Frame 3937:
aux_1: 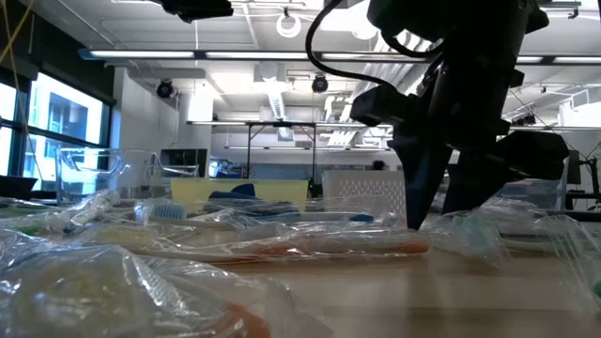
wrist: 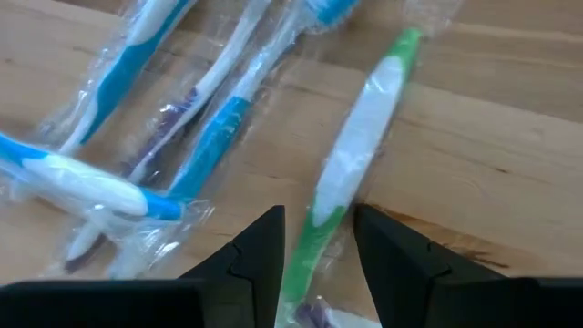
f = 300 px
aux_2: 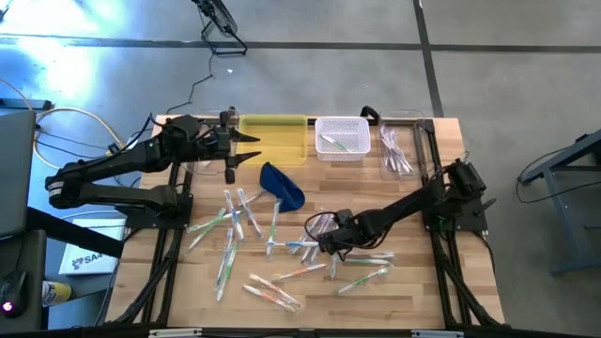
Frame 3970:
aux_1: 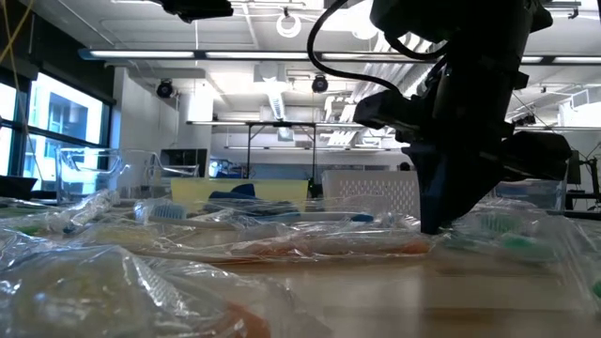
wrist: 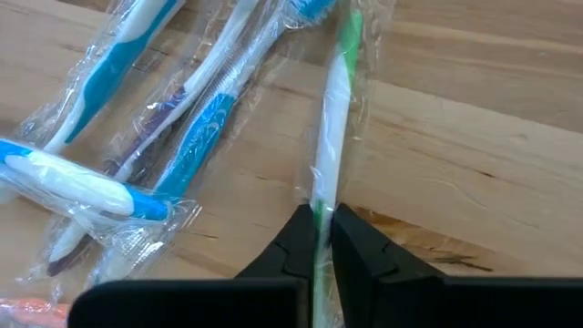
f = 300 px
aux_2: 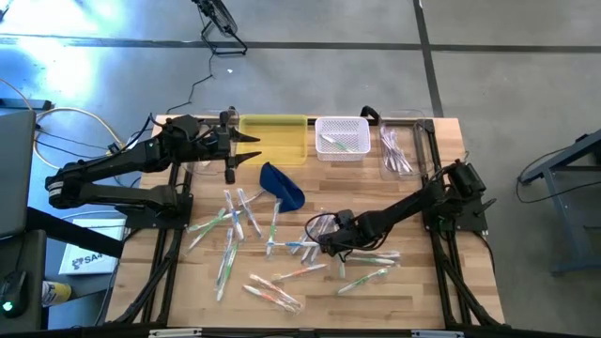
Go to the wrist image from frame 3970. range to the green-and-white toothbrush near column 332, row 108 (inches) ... 3.8
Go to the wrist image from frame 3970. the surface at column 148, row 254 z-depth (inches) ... 4.9
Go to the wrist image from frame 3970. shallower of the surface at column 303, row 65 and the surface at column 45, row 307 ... surface at column 303, row 65
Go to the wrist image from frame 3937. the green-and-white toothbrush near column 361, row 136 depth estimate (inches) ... 3.9
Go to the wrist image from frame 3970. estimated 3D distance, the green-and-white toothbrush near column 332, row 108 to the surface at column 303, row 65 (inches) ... 0.7
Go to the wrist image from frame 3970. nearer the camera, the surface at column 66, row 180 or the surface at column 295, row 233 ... surface at column 295, row 233
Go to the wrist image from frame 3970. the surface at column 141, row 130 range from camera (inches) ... 4.6
